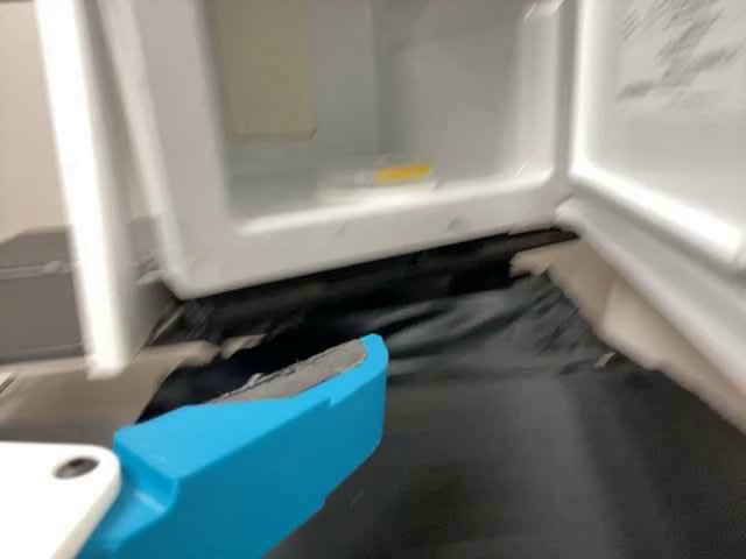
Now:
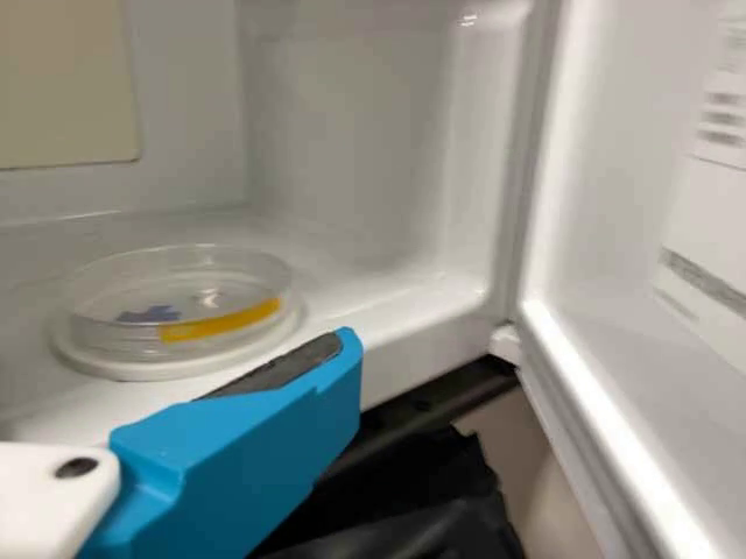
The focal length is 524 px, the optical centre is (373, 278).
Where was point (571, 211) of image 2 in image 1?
[593, 105]
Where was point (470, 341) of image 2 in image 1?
[541, 207]
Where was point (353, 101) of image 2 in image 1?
[457, 76]
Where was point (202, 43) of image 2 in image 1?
[354, 56]
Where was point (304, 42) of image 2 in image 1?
[423, 45]
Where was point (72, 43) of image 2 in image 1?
[282, 62]
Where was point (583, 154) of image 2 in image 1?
[596, 71]
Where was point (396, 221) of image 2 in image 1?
[489, 146]
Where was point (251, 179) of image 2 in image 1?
[384, 147]
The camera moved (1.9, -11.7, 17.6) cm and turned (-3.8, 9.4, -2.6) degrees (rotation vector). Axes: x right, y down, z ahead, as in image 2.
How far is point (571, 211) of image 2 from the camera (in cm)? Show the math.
Same point in image 1: (593, 105)
Lens distortion: small
Without the rotation = (593, 105) rotated by (3.8, -9.4, 2.6) degrees = (509, 84)
Shift in y = 84 - 211 = -127 px
Pixels from centre = 84 - 278 = -194 px
Depth = (focal length · move down - pixels from centre · move ahead) / shift = (524 · (-11.7) - (-194) · 17.6) / (-127) = (-6130.8 - (-3414.4)) / (-127) = -2716.4 / (-127) = 21.4 cm
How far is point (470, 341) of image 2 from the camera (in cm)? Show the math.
Same point in image 1: (541, 207)
Lens distortion: small
Without the rotation = (541, 207) rotated by (3.8, -9.4, 2.6) degrees = (455, 180)
Shift in y = 180 - 341 = -161 px
Pixels from centre = 180 - 278 = -98 px
Depth = (focal length · move down - pixels from centre · move ahead) / shift = (524 · (-11.7) - (-98) · 17.6) / (-161) = (-6130.8 - (-1724.8)) / (-161) = -4406 / (-161) = 27.4 cm
